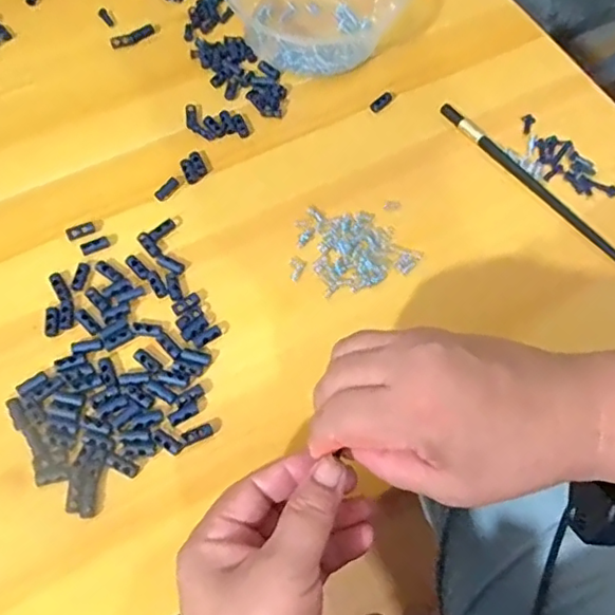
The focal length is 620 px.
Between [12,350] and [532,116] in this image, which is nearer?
[12,350]

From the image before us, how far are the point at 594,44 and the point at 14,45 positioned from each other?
1.005m

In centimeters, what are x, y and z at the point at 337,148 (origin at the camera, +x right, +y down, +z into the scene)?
(2.2, -11.8, 45.4)

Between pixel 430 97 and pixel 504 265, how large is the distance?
5.93 inches

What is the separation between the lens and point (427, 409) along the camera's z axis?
0.236 meters

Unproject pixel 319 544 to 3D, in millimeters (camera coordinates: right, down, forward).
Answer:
(5, 100, 260)

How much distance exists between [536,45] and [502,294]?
23.1cm

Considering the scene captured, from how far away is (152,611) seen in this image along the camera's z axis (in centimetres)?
32.8

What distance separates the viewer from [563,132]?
47.4cm

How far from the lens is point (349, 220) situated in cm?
42.8

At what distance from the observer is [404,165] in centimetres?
45.3

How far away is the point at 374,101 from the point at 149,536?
1.129 ft

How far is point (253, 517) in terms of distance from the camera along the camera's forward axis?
286 millimetres

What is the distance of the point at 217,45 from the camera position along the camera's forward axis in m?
0.486

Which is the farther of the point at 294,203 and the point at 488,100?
the point at 488,100

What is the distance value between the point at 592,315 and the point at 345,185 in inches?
7.50

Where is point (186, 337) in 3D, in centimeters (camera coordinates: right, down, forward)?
(-7.6, 1.9, 38.5)

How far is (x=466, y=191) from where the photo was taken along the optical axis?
0.448 metres

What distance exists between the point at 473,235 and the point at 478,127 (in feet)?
0.314

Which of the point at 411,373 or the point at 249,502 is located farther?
the point at 249,502

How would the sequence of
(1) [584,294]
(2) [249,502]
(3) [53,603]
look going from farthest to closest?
1. (1) [584,294]
2. (3) [53,603]
3. (2) [249,502]

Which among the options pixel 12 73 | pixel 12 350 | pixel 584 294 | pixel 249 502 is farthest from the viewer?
pixel 12 73

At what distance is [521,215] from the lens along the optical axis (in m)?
0.439
